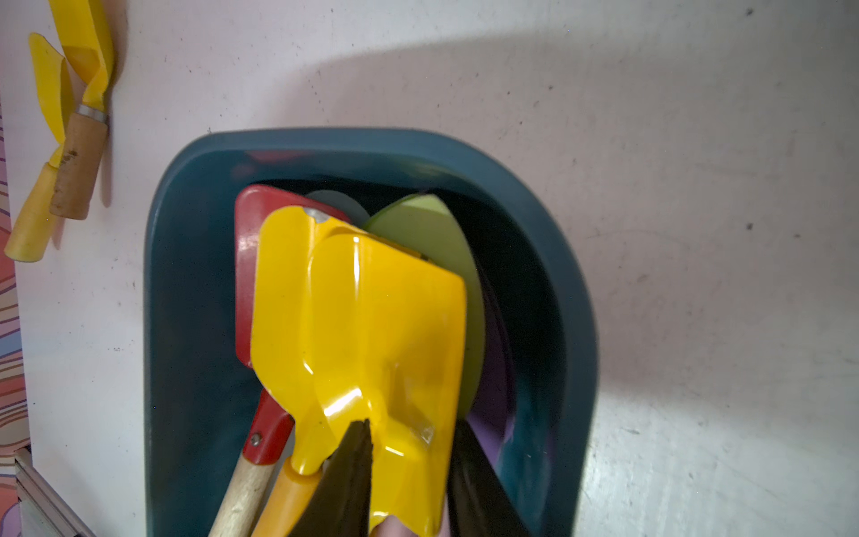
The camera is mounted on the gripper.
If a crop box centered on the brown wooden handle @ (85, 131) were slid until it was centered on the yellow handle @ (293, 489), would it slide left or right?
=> right
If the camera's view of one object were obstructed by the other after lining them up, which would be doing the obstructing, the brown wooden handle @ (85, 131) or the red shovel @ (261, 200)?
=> the red shovel
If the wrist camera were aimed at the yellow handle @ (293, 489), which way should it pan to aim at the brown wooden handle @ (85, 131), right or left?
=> left
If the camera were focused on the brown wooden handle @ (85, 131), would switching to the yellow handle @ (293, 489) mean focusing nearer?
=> yes
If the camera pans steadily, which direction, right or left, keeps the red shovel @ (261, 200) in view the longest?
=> left
